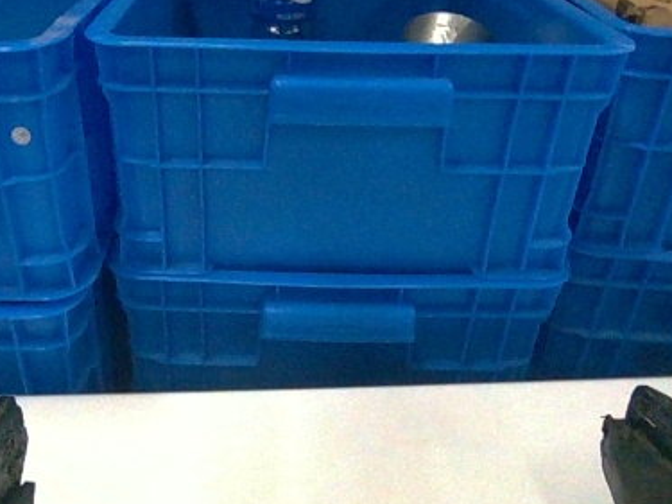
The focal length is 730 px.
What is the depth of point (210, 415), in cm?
44.3
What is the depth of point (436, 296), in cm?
48.7
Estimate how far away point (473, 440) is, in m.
0.426
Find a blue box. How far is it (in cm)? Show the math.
Position in the image: (355, 147)
Endpoints: (110, 103), (606, 103)
Apparent span = 606 - 110 = 496 px
Physical span: about 29.2 cm
Distance from the camera = focal length * physical span / apparent span = 730 * 29.2 / 496 = 43.0 cm
